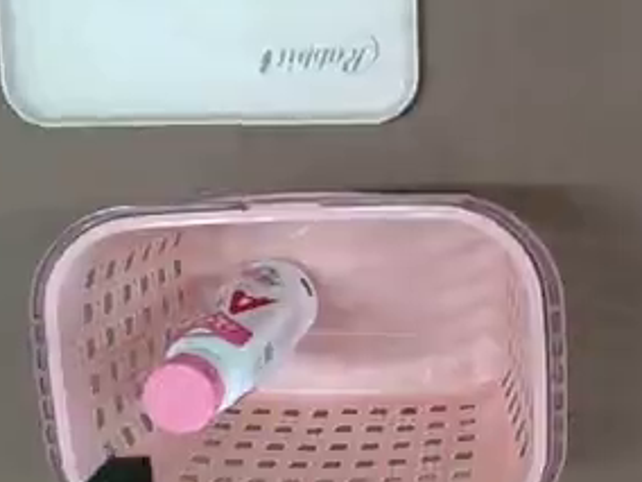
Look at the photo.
Prompt: The spot at pixel (344, 82) is how far from the camera in cm? Leave out the unit.
Response: 63.8

Prompt: Tell me the distance from the camera to the spot at pixel (573, 474). Measure in cm. Leave out the unit.
Response: 66.2

Prompt: Assess if the spot at pixel (161, 410) is at a larger distance from the camera than the spot at pixel (299, 250).
Response: No.

Prompt: i need the depth for the spot at pixel (448, 7)
Measure in cm. Leave out the unit.
Response: 61.4

